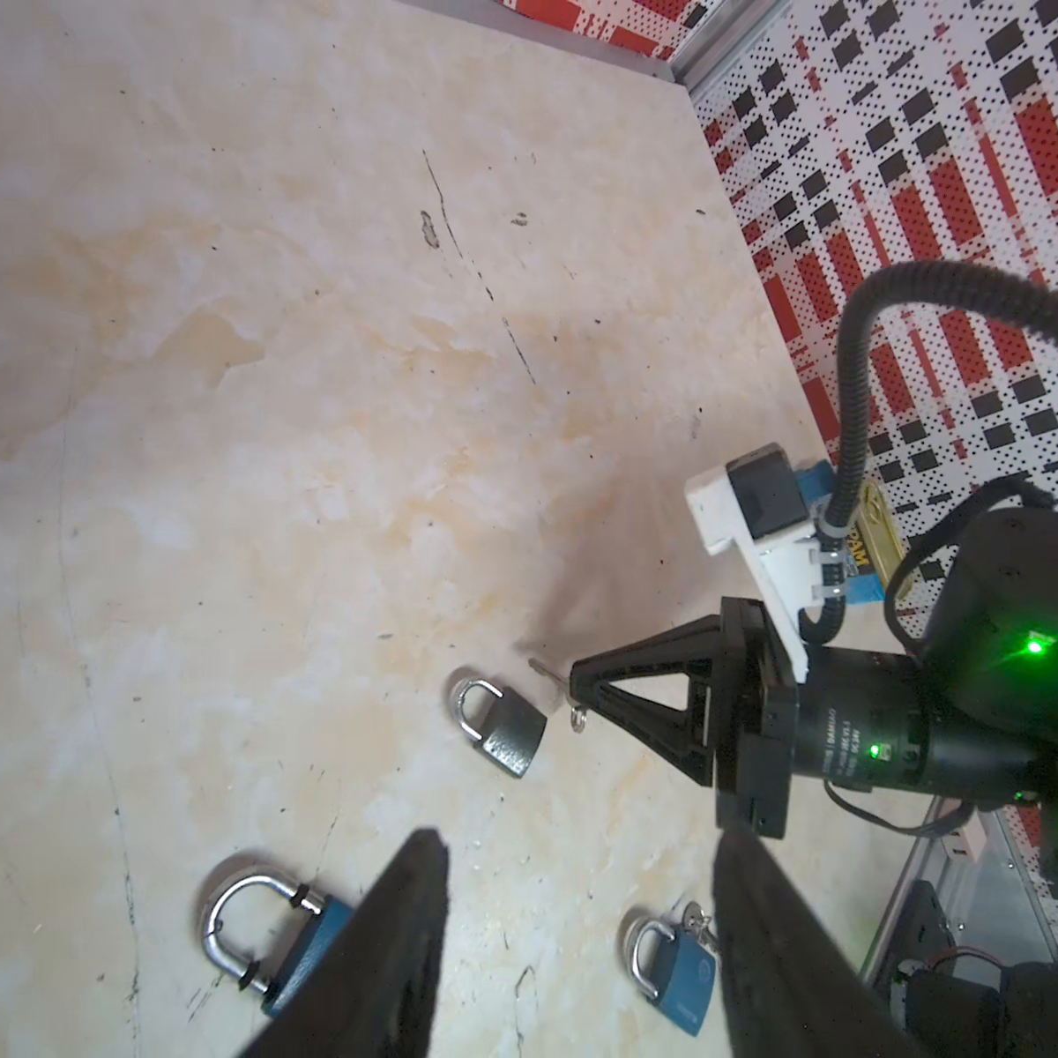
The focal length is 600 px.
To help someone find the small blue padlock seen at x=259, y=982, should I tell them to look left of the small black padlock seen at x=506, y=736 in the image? Yes
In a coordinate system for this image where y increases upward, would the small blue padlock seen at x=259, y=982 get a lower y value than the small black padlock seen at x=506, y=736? Yes
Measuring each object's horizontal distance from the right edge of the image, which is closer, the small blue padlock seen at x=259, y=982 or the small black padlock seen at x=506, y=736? The small black padlock
